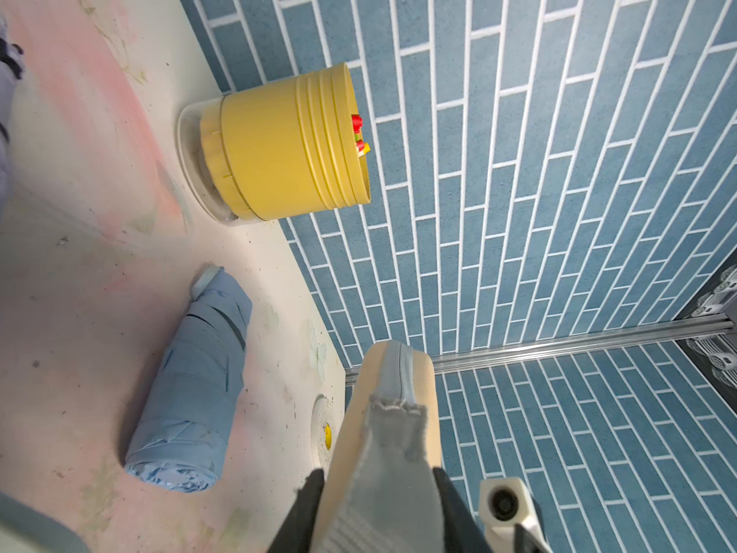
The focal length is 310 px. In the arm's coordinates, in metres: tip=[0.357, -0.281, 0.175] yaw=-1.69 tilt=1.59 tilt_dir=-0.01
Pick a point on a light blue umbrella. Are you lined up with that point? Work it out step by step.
Light blue umbrella: pixel (193, 384)
Where the gripper would land if it went straight down: left of the picture
Error right in the picture ≈ 0.020 m
Error up in the picture ≈ 0.097 m
Picture right, in the arm's axes = (cos(yaw), sin(yaw)) = (cos(-1.69), sin(-1.69)) = (-0.119, -0.993)
Picture up, in the arm's axes = (-sin(yaw), cos(yaw)) = (0.993, -0.119)
Move = error right × picture right + error up × picture up = 0.020 × (-0.119, -0.993) + 0.097 × (0.993, -0.119) = (0.094, -0.031) m
Target = tip + move = (0.357, -0.281) + (0.094, -0.031) = (0.451, -0.312) m
Distance to move = √(0.094² + (-0.031)²) = 0.099 m
Lined up (within 0.02 m)? 0.099 ≥ 0.02, so no
